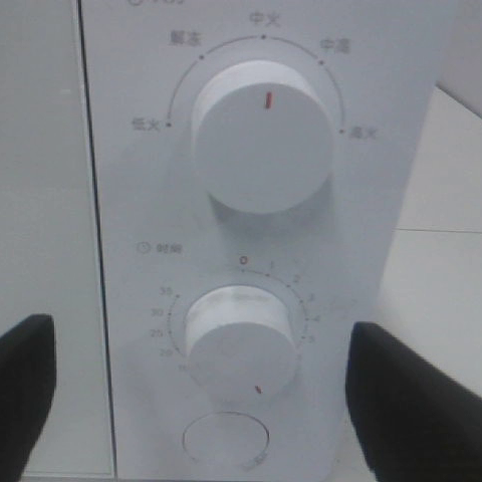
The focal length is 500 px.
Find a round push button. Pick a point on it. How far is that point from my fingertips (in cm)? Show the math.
Where the fingertips would meet: at (207, 353), depth ≈ 12.0 cm
Round push button: at (226, 438), depth ≈ 20.7 cm
Forward = object depth − fingertip depth = 20.7 − 12.0 = 8.7 cm
Right of the fingertips ≈ 0.8 cm
Down from the fingertips ≈ 5.7 cm
Total distance = √(forward² + right² + down²) = √(8.7² + 0.8² + 5.7²) = 10.4 cm
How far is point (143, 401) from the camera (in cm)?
19.4
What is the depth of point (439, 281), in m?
0.388
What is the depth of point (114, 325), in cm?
17.4
